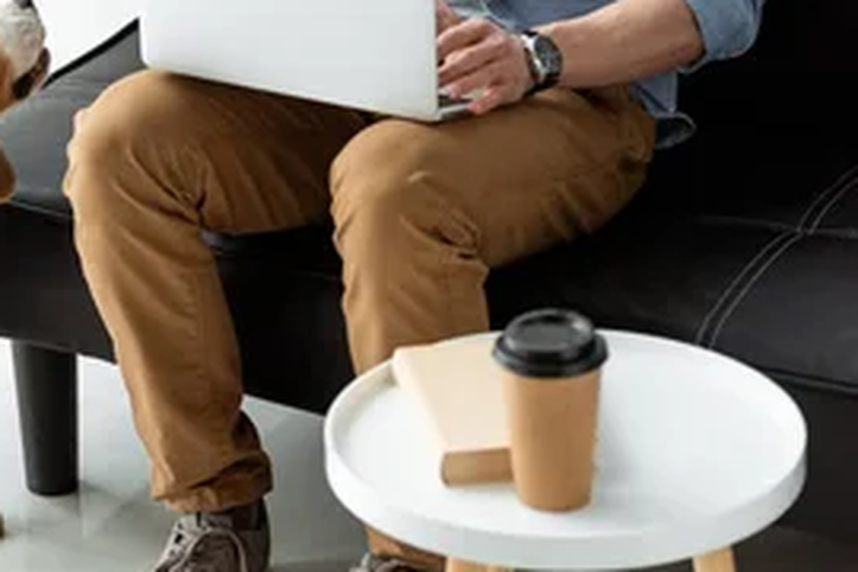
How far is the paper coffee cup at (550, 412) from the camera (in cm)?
187.1
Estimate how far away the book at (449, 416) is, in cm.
201.0
